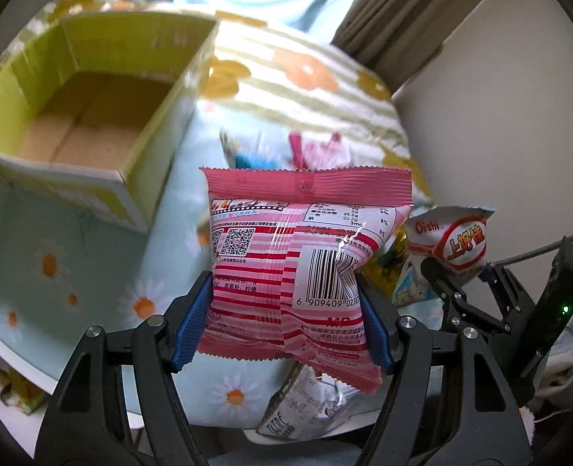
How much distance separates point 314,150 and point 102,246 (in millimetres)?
288

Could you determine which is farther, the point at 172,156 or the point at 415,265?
the point at 172,156

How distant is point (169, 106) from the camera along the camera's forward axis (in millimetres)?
141

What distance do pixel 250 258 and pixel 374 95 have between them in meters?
1.081

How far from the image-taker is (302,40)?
2.611ft

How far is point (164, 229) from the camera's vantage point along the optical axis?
0.732 ft

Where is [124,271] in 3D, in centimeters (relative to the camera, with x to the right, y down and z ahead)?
(-16.5, 4.2, 19.2)

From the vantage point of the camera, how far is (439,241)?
15.9cm

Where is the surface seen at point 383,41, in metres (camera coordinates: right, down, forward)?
(0.551, -1.054, 0.874)

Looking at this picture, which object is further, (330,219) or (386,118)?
(386,118)

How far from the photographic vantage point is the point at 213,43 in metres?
0.191

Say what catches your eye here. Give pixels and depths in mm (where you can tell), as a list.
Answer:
- silver packet (305, 407): 157 mm
- open yellow-green cardboard box (162, 110): 133 mm
- daisy-print table (57, 257)
- pink striped snack bag (302, 249): 88 mm
- pale wall (489, 117)

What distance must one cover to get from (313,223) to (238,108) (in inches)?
23.08

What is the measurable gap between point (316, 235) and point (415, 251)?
0.142 meters

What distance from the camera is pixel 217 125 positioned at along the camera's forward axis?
0.957 ft

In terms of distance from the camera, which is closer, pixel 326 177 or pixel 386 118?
pixel 326 177

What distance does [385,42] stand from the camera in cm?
87.6

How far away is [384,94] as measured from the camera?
0.906 meters
